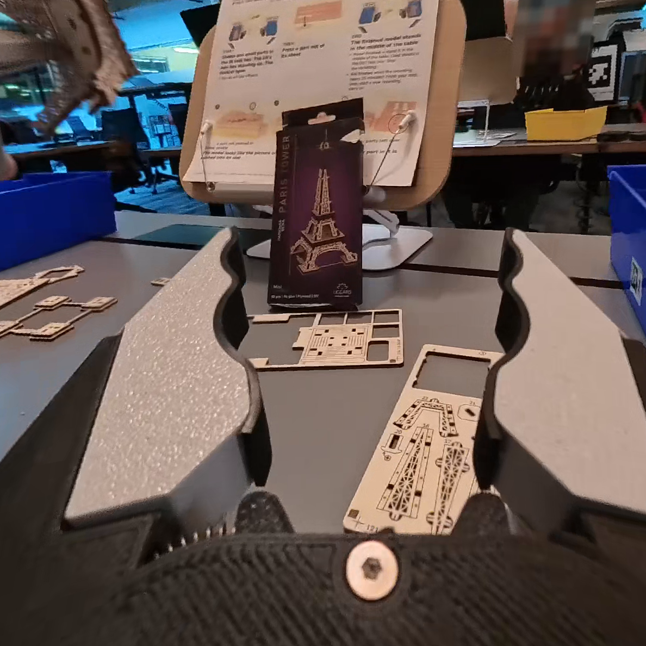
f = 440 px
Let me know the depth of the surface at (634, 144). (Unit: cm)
121.9 cm
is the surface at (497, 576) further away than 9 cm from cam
nope
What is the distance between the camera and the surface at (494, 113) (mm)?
1858 mm
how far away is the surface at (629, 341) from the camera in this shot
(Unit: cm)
8.1 cm
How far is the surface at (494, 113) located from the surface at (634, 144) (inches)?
31.1 in
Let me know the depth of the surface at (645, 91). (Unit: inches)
75.0 in
